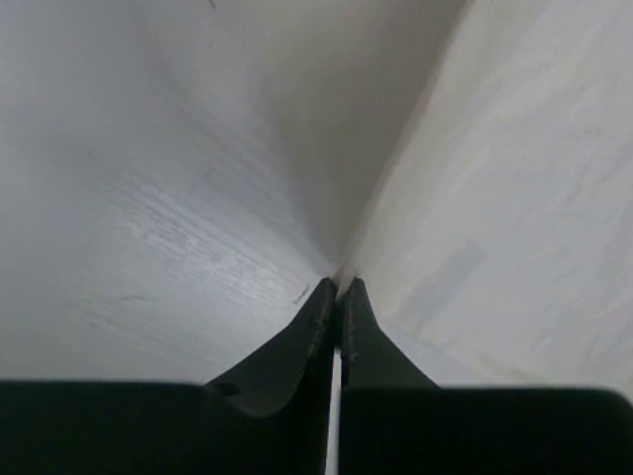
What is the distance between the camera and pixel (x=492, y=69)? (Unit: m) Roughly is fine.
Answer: 0.23 meters
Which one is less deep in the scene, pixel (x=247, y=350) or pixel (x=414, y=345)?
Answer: Pixel (x=247, y=350)
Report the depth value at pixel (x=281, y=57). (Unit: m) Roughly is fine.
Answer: 0.20 meters
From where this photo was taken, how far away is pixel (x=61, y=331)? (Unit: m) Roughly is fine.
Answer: 0.23 meters
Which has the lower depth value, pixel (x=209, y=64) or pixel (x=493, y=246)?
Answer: Pixel (x=209, y=64)
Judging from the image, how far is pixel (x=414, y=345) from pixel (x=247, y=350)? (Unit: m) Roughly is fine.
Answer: 0.11 meters
